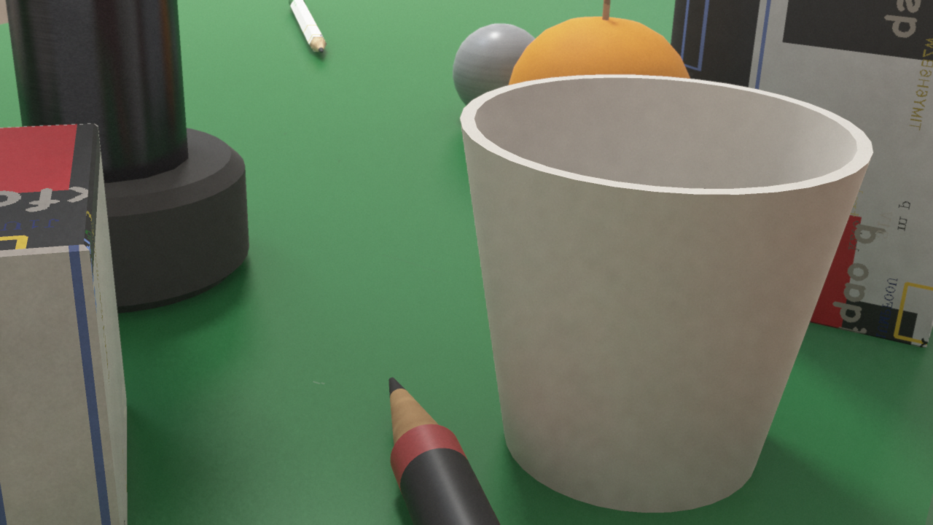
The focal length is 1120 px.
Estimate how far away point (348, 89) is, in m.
0.551
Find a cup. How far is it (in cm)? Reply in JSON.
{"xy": [651, 279], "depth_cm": 20.9}
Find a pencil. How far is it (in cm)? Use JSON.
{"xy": [307, 25], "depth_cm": 64.0}
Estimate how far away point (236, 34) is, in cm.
65.5
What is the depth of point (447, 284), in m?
0.346
